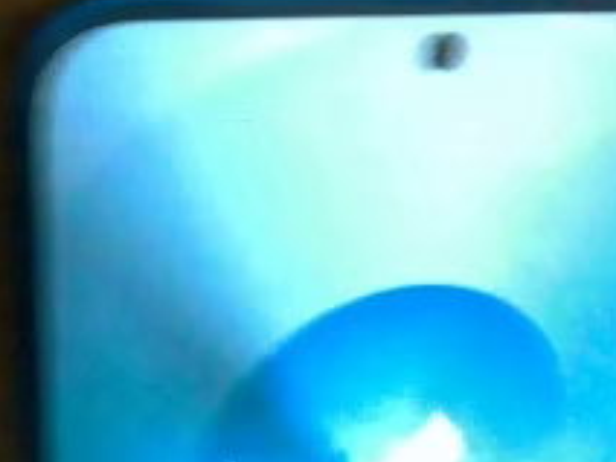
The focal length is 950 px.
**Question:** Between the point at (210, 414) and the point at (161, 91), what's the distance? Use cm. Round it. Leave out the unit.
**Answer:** 3

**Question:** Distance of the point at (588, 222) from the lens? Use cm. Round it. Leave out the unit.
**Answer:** 10

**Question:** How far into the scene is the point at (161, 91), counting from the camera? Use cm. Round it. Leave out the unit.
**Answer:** 8

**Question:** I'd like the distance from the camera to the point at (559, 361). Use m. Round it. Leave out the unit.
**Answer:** 0.11

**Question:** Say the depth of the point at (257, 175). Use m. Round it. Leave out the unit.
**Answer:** 0.08

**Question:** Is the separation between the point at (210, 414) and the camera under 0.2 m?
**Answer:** Yes

